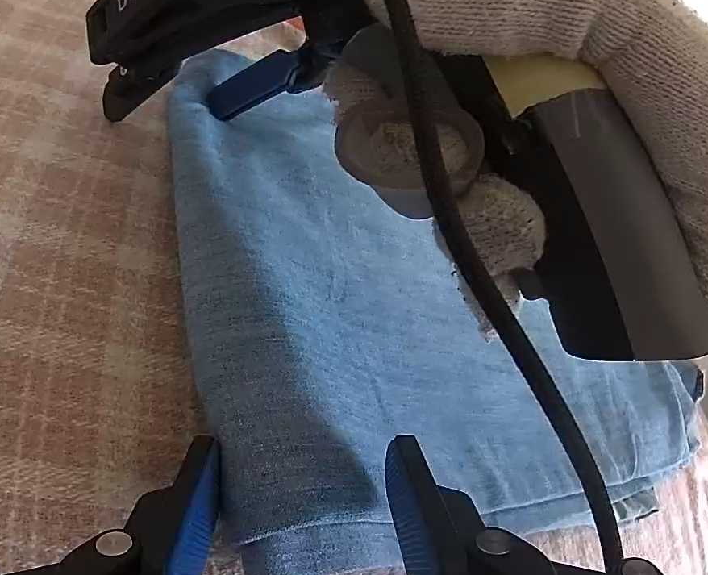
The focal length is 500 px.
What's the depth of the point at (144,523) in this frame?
That's 0.078 metres.
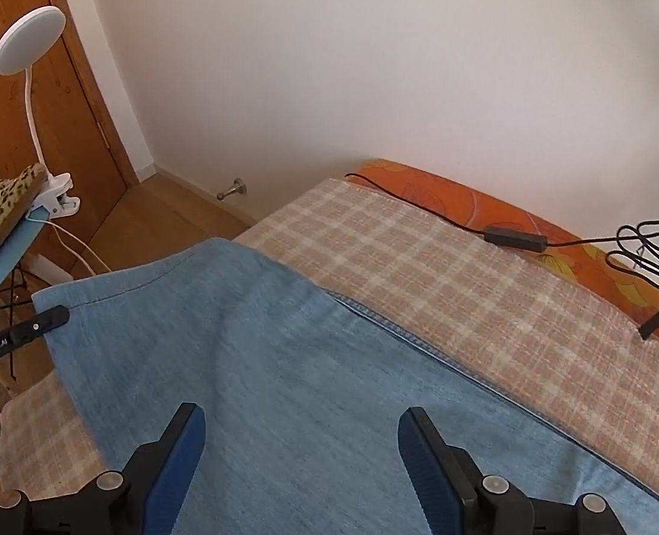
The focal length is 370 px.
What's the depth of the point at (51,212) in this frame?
That's 0.510 metres.
